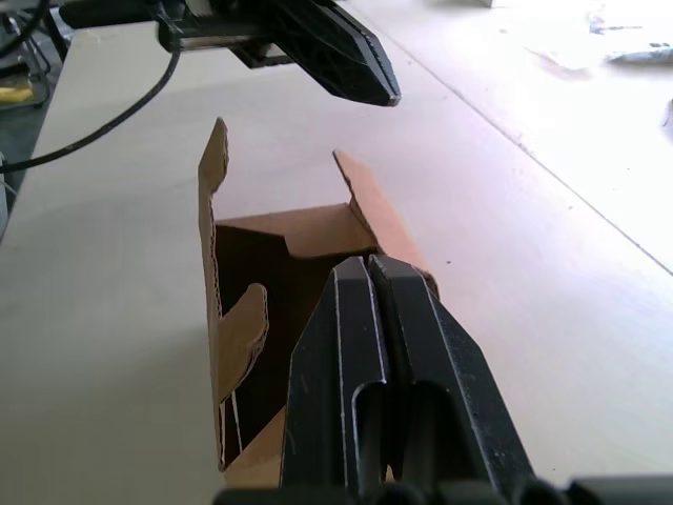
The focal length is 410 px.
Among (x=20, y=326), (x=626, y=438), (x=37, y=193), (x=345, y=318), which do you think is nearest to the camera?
(x=345, y=318)

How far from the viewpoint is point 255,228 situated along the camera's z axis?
17.1 cm

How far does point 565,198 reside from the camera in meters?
0.27

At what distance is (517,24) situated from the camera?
515 mm

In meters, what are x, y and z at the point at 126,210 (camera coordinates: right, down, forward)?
(-0.142, -0.029, 0.281)

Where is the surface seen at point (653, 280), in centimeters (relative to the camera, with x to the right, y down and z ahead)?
(17.2, 1.5, 22.0)

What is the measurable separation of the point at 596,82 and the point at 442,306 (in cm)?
43.4

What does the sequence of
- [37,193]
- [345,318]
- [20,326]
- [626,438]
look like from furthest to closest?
[37,193], [20,326], [626,438], [345,318]

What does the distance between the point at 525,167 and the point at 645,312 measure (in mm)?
134

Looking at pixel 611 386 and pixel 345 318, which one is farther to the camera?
pixel 611 386

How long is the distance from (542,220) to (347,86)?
158 millimetres

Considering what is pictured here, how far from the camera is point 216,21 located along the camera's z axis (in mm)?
176

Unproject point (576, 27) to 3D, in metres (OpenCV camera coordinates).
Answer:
(0.273, -0.254, 0.459)

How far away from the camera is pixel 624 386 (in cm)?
17.9

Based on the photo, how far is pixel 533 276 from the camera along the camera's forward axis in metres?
0.23

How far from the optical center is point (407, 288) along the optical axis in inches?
2.88

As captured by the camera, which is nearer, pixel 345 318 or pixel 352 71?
pixel 345 318

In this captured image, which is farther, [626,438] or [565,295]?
[565,295]

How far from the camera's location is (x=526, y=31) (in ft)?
1.62

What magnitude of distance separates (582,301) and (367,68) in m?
0.16

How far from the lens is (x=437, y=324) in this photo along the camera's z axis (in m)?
0.07

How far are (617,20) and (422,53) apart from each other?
0.669 feet
